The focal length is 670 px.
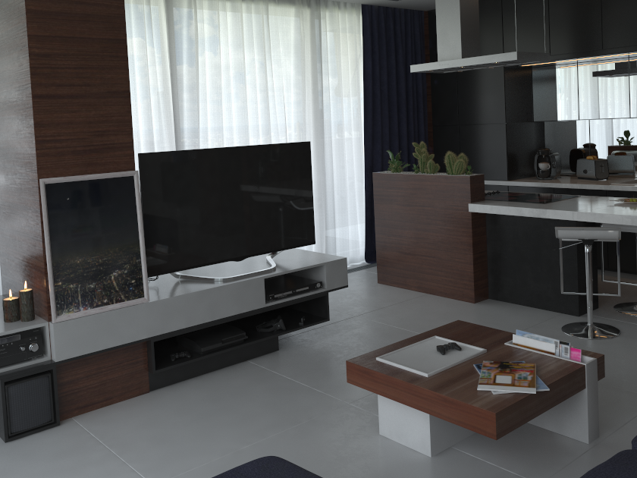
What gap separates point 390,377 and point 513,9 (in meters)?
4.50

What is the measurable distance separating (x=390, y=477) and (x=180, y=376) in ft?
5.06

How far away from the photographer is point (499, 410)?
98.5 inches

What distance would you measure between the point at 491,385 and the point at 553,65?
15.3 ft

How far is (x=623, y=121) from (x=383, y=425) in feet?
14.6

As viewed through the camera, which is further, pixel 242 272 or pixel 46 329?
pixel 242 272

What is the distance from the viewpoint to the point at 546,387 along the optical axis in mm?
2655

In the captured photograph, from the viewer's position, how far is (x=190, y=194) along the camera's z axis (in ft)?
13.0

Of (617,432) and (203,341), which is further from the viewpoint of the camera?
(203,341)

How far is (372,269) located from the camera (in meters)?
6.43

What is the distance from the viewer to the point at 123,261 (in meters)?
3.55

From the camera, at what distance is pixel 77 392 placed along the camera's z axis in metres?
3.51

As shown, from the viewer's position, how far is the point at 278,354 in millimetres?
4244

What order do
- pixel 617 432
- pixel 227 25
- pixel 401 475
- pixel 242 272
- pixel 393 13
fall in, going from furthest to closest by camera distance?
pixel 393 13 > pixel 227 25 > pixel 242 272 > pixel 617 432 > pixel 401 475

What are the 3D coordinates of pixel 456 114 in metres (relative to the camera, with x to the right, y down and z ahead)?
(1.43, -1.28, 6.81)

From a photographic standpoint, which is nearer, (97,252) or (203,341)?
(97,252)

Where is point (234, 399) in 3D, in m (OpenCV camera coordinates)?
(-0.43, 0.82, 3.61)

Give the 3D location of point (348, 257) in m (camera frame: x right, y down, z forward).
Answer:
(0.29, 0.18, 6.60)

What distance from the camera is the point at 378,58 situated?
257 inches

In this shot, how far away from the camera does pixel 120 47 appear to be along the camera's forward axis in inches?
135

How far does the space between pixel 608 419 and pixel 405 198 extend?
268cm

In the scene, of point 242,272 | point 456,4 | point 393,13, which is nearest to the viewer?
point 242,272

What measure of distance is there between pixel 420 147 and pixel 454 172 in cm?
44
